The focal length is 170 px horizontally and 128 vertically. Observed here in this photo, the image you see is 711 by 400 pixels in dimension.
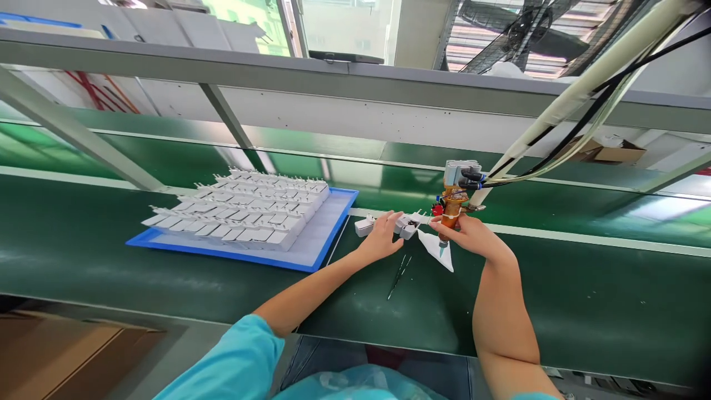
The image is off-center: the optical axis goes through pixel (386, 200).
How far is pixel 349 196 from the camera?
57.8 cm

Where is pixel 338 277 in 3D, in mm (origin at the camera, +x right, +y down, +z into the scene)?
(-88, 189, 321)

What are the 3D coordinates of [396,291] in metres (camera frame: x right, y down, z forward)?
(0.022, 0.260, 0.375)

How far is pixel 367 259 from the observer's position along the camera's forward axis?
1.109 feet

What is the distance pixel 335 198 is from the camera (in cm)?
58.5

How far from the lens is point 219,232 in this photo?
409 millimetres

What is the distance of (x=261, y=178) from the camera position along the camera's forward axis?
0.58 metres

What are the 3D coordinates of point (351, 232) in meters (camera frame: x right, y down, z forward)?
(-0.104, 0.128, 0.524)

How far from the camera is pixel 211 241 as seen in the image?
44.0 centimetres

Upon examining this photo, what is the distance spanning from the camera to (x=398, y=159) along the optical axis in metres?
1.73

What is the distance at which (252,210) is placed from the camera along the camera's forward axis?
44.2cm

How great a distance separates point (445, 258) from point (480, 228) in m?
0.22

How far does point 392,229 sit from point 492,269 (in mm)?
193

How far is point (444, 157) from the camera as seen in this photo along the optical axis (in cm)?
186.3
